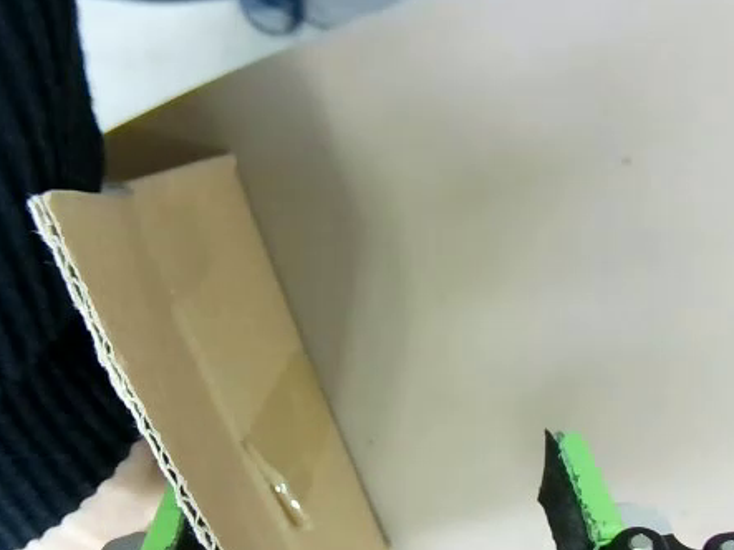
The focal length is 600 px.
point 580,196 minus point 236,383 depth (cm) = 4
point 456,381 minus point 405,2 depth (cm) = 5
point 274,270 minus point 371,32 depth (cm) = 4
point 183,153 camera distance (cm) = 29
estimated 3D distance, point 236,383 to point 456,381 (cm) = 13
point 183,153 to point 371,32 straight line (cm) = 11
